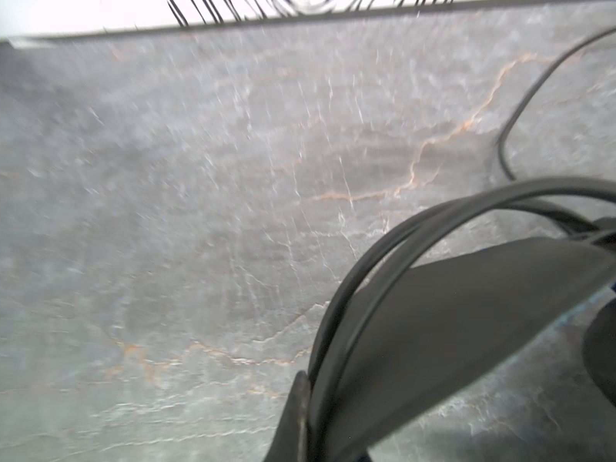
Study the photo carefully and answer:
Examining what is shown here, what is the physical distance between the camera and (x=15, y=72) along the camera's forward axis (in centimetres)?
30.0

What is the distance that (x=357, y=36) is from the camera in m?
0.248

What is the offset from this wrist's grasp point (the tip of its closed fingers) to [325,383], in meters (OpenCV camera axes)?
(0.002, -0.013, -0.023)

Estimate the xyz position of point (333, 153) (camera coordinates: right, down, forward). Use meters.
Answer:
(0.022, -0.060, 0.215)

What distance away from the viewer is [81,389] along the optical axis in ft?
0.623

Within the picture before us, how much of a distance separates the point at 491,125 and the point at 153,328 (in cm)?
30.0

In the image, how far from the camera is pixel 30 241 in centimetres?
23.3

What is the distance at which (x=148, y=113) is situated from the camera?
25.6 centimetres

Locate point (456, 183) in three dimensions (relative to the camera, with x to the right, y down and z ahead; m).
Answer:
(0.113, -0.034, 0.192)

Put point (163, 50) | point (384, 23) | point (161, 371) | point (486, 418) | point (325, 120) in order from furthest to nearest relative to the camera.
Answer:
1. point (163, 50)
2. point (384, 23)
3. point (325, 120)
4. point (161, 371)
5. point (486, 418)

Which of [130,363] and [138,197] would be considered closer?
[130,363]

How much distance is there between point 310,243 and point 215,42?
226 millimetres

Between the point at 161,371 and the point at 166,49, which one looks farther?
the point at 166,49

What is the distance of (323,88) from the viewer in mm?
235

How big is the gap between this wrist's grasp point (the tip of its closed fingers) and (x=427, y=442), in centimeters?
11.2

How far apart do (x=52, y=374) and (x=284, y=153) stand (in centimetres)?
23.4

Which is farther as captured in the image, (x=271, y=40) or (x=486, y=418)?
(x=271, y=40)

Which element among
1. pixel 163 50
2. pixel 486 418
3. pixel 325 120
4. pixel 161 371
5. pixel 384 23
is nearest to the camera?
pixel 486 418

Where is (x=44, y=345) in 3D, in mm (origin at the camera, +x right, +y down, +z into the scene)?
(-200, 82, 204)

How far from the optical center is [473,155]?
7.75 inches

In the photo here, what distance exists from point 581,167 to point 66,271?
40.8 cm

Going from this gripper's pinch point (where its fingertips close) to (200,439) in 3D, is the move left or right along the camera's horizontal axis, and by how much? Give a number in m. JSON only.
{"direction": "left", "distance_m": 0.073}

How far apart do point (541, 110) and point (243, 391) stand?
29.9 centimetres

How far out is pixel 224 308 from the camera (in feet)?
0.628

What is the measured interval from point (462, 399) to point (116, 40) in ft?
1.450

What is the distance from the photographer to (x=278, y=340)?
0.179m

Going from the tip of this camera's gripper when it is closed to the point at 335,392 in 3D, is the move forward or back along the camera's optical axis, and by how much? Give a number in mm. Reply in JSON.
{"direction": "back", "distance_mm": 24}
